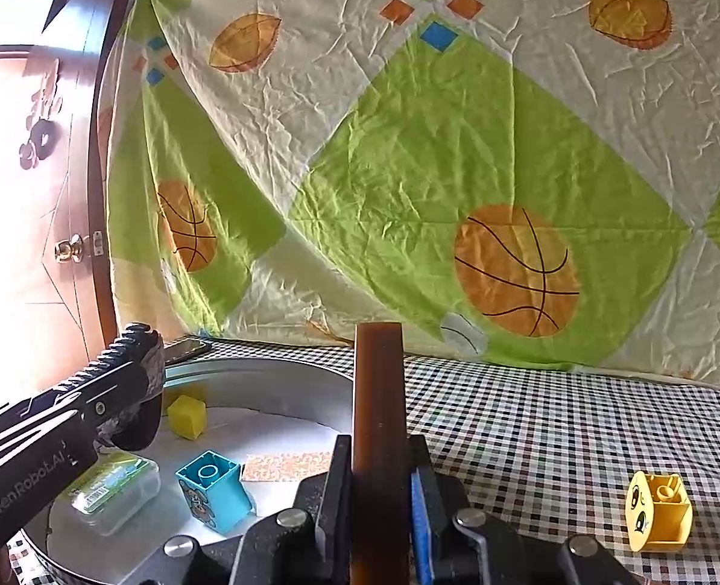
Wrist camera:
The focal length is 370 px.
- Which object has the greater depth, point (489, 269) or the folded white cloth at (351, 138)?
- I can't spot any folded white cloth.
